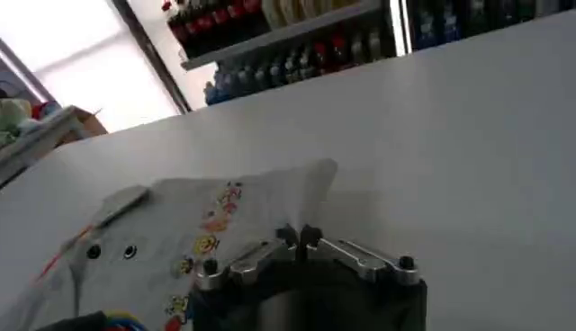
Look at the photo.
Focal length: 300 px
Question: which one closer to camera, the spot at pixel x=468, y=284 or the spot at pixel x=92, y=108?
Answer: spot at pixel x=468, y=284

Question: So how far is the spot at pixel x=516, y=206 from the spot at pixel x=500, y=297? Measure in centimetres. Digits only.
Answer: 7.0

Question: How far off is the spot at pixel x=15, y=188 from whoever took this picture? Measure in centimetres. Digits only.
Answer: 63.3

Question: How much distance separates the camera from the spot at pixel x=516, y=206? Measure in centimetres. Digits only.
Answer: 20.4

